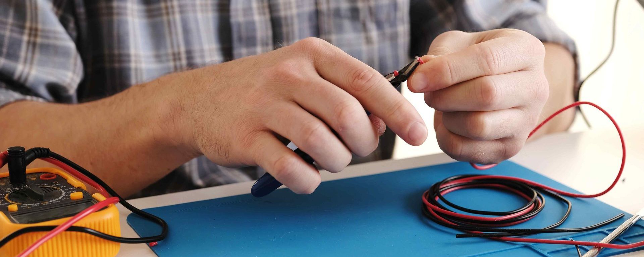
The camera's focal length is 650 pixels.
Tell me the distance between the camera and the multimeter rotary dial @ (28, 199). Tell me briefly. That's 42 centimetres.
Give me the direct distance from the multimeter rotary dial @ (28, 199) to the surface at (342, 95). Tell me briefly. They're about 22 centimetres apart.
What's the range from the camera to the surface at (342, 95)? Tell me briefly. 44 centimetres from the camera.
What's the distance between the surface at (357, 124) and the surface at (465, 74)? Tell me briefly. Estimated: 10 centimetres.
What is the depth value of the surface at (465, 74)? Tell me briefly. Roughly 48 centimetres from the viewpoint.
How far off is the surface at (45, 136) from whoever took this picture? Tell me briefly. That's 60 centimetres.
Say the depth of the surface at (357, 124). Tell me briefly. I'd estimate 44 centimetres.
